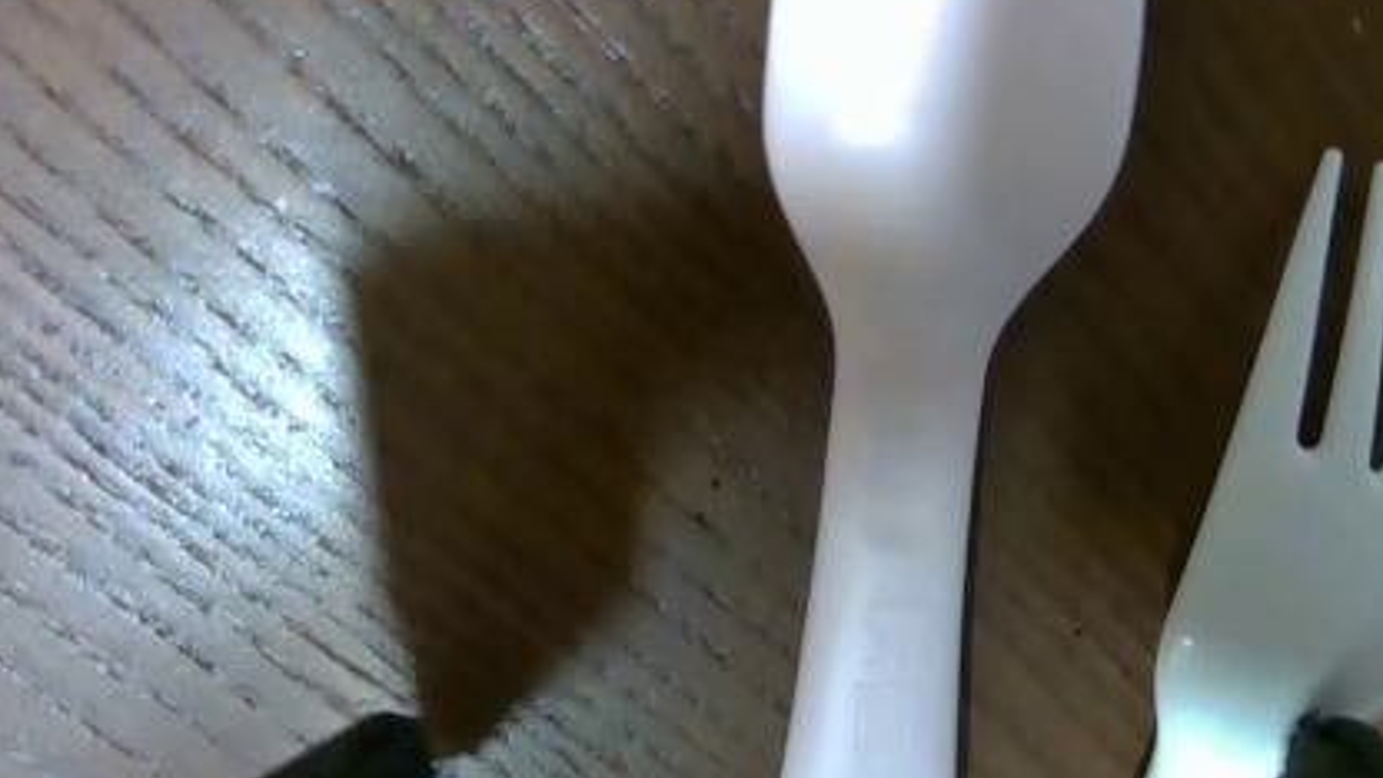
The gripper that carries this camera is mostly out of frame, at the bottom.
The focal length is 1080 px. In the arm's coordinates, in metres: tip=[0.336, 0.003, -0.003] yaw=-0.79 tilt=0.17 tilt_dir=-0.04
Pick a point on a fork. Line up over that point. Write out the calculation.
Fork: at (1331, 560)
Spot straight below the gripper: (826, 723)
Gap right in the picture ≈ 0.047 m
Gap up in the picture ≈ 0.015 m
Picture right, in the arm's axes = (cos(yaw), sin(yaw)) = (cos(-0.79), sin(-0.79)) = (0.704, -0.710)
Picture up, in the arm's axes = (-sin(yaw), cos(yaw)) = (0.710, 0.704)
Move = gap right × picture right + gap up × picture up = 0.047 × (0.704, -0.710) + 0.015 × (0.710, 0.704) = (0.044, -0.023) m
New position = tip + move = (0.336, 0.003) + (0.044, -0.023) = (0.380, -0.020) m
Length of the move = √(0.044² + (-0.023)²) = 0.050 m
Already lined up (within 0.02 m)? 0.050 ≥ 0.02, so no
